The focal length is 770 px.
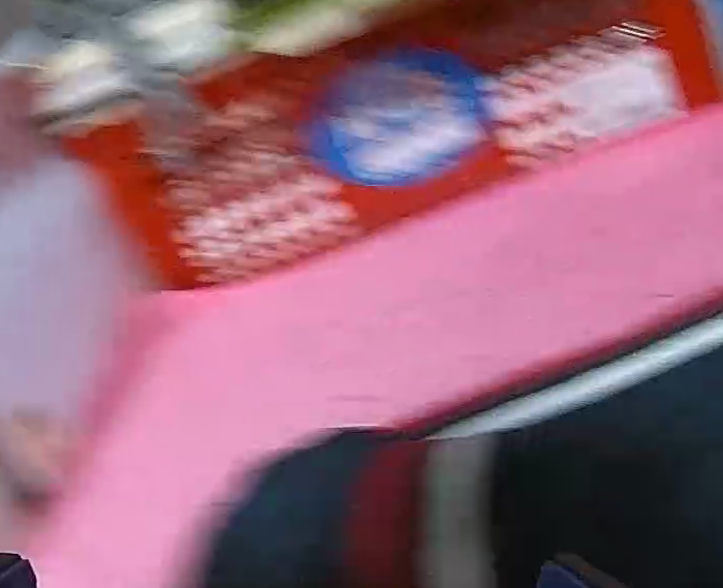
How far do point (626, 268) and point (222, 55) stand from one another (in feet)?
0.814

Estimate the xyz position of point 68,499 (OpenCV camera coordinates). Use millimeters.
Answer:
(-141, 98, 346)

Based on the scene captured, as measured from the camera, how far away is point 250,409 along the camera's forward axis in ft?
1.142

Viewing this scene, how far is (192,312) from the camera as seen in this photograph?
478mm

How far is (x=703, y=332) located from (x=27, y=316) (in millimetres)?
318

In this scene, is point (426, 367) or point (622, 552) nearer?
point (622, 552)

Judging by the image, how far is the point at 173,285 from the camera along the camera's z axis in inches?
19.88

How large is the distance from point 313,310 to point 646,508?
9.45 inches

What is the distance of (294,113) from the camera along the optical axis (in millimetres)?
451

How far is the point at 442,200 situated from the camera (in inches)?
18.09

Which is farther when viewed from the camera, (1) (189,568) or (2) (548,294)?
(2) (548,294)

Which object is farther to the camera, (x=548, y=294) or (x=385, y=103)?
(x=385, y=103)

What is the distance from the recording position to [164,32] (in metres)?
0.417

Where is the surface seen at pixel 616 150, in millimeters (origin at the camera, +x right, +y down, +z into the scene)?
(143, -82, 414)

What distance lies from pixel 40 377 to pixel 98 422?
0.142ft

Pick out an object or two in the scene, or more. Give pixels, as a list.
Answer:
- blurred cuff [377,565]

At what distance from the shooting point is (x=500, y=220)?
0.407 meters

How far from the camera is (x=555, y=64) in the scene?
0.416 metres
